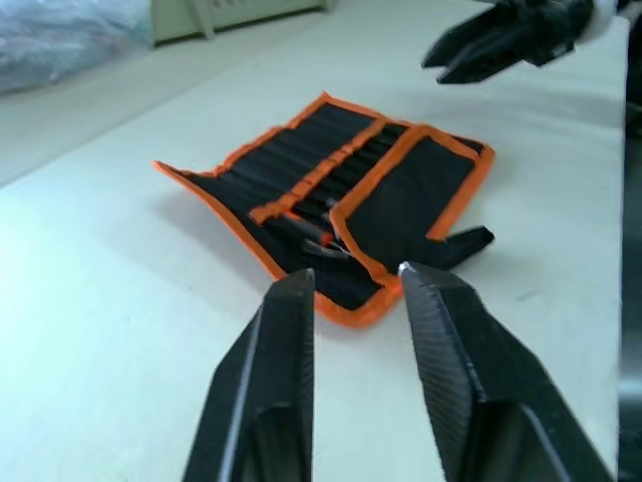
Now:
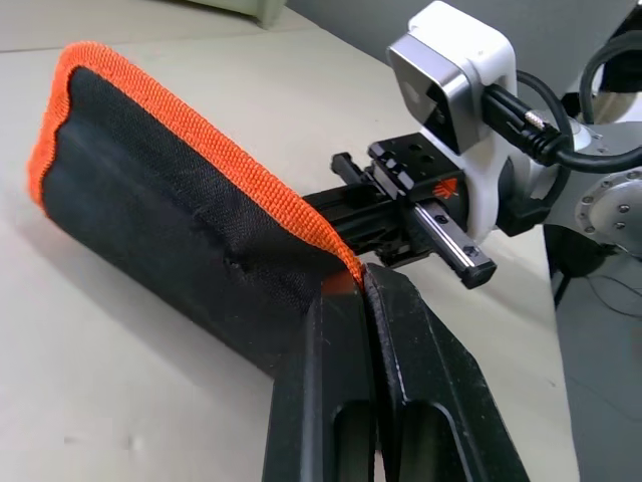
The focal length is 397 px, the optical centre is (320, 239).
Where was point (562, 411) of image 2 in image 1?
[609, 204]
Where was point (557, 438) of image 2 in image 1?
[598, 219]
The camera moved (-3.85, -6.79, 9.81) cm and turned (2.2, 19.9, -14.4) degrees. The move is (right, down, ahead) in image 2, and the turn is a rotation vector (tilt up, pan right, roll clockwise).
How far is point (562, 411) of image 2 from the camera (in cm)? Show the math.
In image 1: (609, 204)
Lens distortion: small
With the camera's turn undone = (609, 204) rotated by (-2.2, -19.9, 14.4) degrees = (434, 269)
Disparity in y = 269 - 411 = -142 px
Pixels from centre = 269 - 239 = 30 px
Depth = (focal length × move down - pixels from centre × move ahead) / disparity = (397 × (-6.79) - 30 × 9.81) / (-142) = (-2695.63 - 294.3) / (-142) = -2989.93 / (-142) = 21.1 cm
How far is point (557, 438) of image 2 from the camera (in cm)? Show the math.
In image 1: (598, 219)
Lens distortion: small
With the camera's turn undone = (598, 219) rotated by (-2.2, -19.9, 14.4) degrees = (424, 280)
Disparity in y = 280 - 438 = -158 px
Pixels from centre = 280 - 239 = 41 px
Depth = (focal length × move down - pixels from centre × move ahead) / disparity = (397 × (-6.79) - 41 × 9.81) / (-158) = (-2695.63 - 402.21) / (-158) = -3097.84 / (-158) = 19.6 cm
